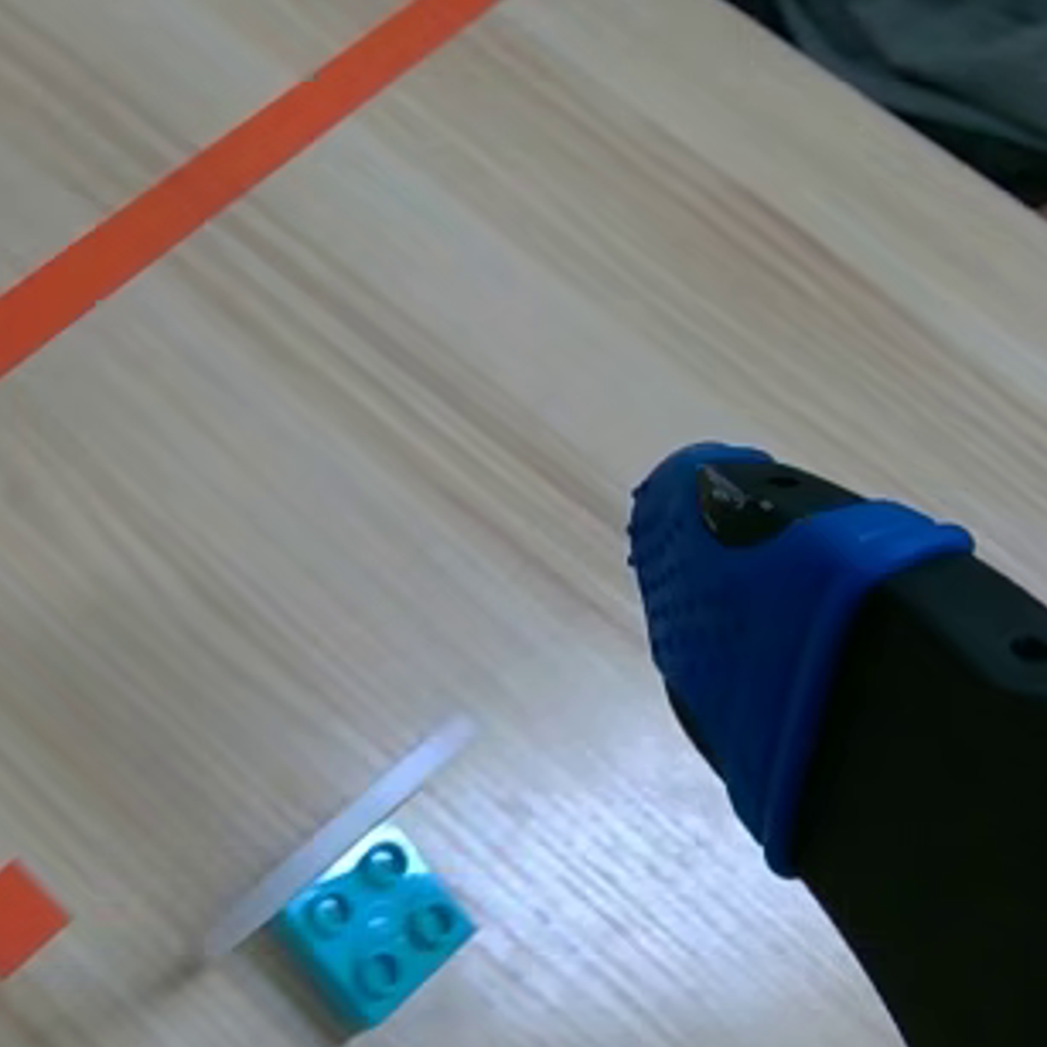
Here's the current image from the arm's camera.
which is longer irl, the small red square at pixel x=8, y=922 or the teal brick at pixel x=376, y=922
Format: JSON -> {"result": "teal brick"}
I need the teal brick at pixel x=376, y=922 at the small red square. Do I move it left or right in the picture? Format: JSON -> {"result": "left"}
